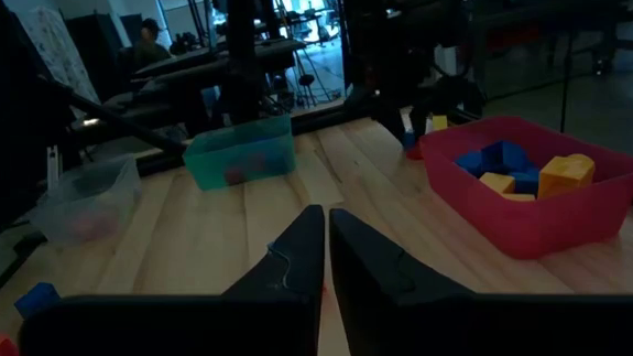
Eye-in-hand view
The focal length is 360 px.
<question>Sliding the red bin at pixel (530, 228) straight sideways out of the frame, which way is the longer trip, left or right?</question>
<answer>left</answer>
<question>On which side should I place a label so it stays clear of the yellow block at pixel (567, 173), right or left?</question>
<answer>left</answer>
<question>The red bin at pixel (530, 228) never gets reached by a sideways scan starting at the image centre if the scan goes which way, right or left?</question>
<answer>left</answer>
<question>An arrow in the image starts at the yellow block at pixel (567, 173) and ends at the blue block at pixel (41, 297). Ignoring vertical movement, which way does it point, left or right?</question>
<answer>left</answer>
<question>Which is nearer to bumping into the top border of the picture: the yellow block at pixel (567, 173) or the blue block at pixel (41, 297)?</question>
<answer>the yellow block</answer>
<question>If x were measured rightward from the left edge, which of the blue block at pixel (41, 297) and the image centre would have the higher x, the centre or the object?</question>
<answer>the centre</answer>
